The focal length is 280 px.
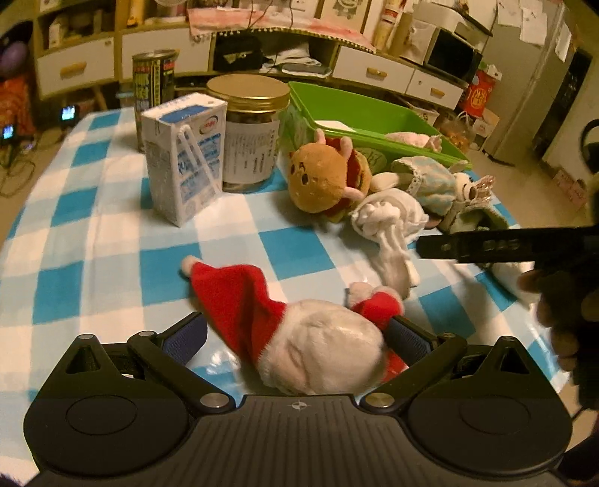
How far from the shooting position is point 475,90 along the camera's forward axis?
1.34 m

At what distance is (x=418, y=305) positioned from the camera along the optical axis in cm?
23.1

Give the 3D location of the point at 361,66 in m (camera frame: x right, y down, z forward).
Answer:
(0.294, -0.877, 1.080)

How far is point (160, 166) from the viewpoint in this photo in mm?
197

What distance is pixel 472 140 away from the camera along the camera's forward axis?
4.721 ft

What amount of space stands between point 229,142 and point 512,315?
14.06 inches

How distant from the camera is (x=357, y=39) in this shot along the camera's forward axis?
3.257 ft

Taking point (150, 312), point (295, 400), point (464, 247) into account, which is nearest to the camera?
point (295, 400)

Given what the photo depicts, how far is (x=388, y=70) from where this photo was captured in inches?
44.27

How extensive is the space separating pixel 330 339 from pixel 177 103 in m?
0.21

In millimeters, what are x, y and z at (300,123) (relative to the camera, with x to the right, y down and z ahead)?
(2, -154, 309)

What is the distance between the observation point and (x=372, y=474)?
0.04m

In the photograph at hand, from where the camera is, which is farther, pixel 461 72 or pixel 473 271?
pixel 461 72

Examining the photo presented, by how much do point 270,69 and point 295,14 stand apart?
0.41m

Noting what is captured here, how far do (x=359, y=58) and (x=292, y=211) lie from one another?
117.5 centimetres

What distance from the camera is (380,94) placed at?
4.868 feet

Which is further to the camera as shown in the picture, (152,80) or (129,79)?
(129,79)

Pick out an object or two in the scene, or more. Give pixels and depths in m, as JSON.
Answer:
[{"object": "gold-lidded jar", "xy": [249, 131], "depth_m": 0.231}, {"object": "burger plush", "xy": [326, 180], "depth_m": 0.231}, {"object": "tin can", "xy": [154, 94], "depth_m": 0.248}, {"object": "milk carton", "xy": [184, 157], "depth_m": 0.198}]
